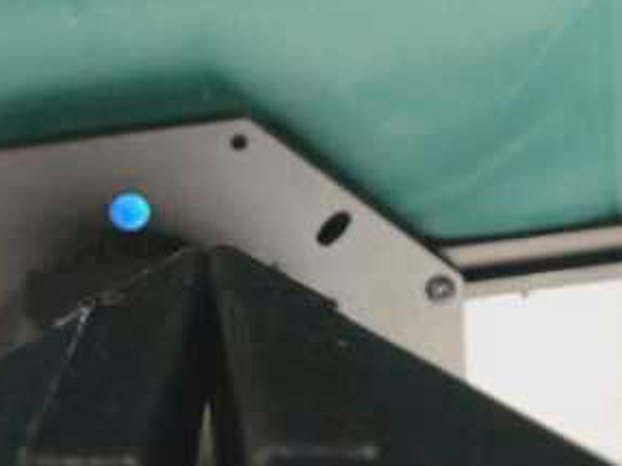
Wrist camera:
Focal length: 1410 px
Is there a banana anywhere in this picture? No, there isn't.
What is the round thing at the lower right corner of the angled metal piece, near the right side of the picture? A screw or bolt head
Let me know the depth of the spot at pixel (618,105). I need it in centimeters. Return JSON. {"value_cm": 27.6}
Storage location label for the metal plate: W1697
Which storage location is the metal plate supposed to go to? The metal plate should go to storage location W1697.
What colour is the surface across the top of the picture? It is a teal green.
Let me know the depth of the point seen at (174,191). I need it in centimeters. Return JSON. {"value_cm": 26.4}
